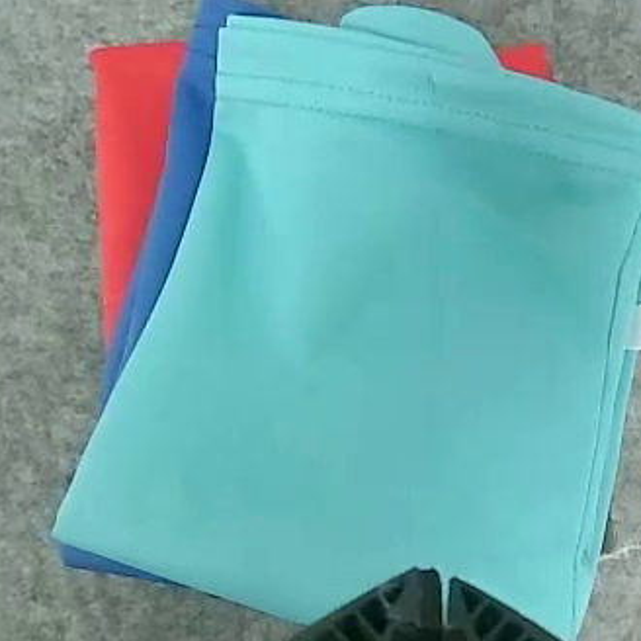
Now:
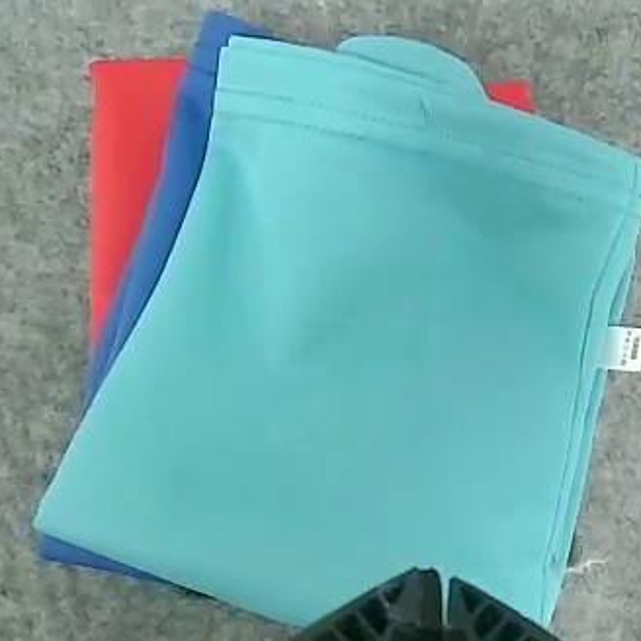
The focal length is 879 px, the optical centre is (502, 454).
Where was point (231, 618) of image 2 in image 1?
[261, 616]
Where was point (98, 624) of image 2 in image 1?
[129, 626]
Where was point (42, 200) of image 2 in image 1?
[50, 196]
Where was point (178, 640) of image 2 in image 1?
[210, 639]
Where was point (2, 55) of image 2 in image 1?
[3, 48]
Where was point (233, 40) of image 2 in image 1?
[231, 19]
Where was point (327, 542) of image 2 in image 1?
[348, 543]
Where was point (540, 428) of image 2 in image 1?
[566, 418]
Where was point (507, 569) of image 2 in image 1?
[535, 567]
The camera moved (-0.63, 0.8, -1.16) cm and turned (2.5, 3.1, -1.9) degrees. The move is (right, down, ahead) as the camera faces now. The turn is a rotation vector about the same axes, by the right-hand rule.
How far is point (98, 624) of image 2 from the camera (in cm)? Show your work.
In image 1: (129, 626)
Lens distortion: small
Without the rotation = (129, 626) rotated by (-2.5, -3.1, 1.9) degrees = (61, 657)
Shift in x = 61 - 98 = -37 px
Pixels from centre = 61 - 502 = -441 px
Depth = (focal length * move right - pixels from centre * move ahead) / shift = (879 * (-0.63) - (-441) * (-1.16)) / (-37) = (-553.77 - 511.56) / (-37) = -1065.33 / (-37) = 28.8 cm
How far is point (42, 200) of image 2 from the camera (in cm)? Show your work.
In image 1: (50, 196)
Lens distortion: small
Without the rotation = (50, 196) rotated by (-2.5, -3.1, 1.9) degrees = (3, 214)
Shift in x = 3 - 42 = -39 px
Pixels from centre = 3 - 502 = -499 px
Depth = (focal length * move right - pixels from centre * move ahead) / shift = (879 * (-0.63) - (-499) * (-1.16)) / (-39) = (-553.77 - 578.84) / (-39) = -1132.61 / (-39) = 29.0 cm
